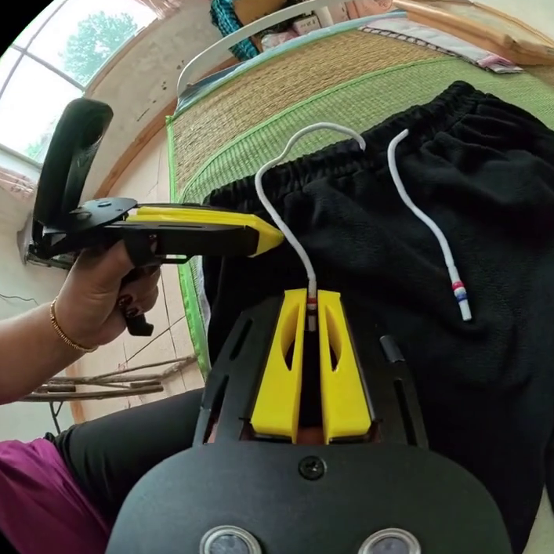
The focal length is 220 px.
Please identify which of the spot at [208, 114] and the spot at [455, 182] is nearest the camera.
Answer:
The spot at [455, 182]
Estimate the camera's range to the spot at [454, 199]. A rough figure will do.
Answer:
Approx. 14 centimetres
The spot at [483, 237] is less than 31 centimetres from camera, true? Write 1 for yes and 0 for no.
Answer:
1
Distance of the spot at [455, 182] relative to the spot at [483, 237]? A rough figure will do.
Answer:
Approx. 5 centimetres
